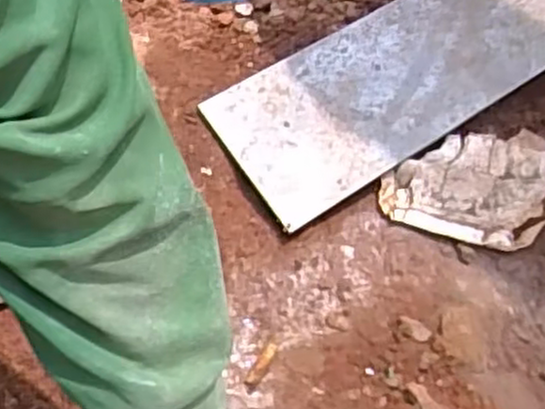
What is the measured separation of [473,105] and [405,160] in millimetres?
88

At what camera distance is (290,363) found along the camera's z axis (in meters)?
0.637

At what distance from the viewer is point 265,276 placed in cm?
66.8

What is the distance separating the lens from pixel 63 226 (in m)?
0.222

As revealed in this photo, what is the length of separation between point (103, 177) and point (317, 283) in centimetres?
47.5

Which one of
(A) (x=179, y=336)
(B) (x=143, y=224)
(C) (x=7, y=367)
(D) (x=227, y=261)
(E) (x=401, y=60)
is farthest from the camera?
(E) (x=401, y=60)

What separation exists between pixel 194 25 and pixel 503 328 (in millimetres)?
398

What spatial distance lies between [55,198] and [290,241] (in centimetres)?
49.1

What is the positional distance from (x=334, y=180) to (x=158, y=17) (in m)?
0.243

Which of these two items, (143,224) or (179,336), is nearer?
(143,224)

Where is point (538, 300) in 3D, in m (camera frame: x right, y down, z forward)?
(0.232, 0.082, 0.716)

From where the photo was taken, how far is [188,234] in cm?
26.8

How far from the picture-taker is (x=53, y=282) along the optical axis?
23.4cm

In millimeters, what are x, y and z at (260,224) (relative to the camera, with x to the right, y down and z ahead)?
(-12, 17, 688)

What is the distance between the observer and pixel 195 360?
282 millimetres

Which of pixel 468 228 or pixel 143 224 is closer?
pixel 143 224

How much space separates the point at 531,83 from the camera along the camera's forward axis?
0.802m

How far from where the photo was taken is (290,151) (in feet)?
2.287

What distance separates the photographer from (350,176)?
695mm

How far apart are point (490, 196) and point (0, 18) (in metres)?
0.613

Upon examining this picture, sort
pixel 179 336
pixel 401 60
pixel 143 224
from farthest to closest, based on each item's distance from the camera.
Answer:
pixel 401 60 → pixel 179 336 → pixel 143 224

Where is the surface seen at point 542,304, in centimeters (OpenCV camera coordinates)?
(23.4, 8.6, 71.5)

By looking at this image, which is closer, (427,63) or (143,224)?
(143,224)
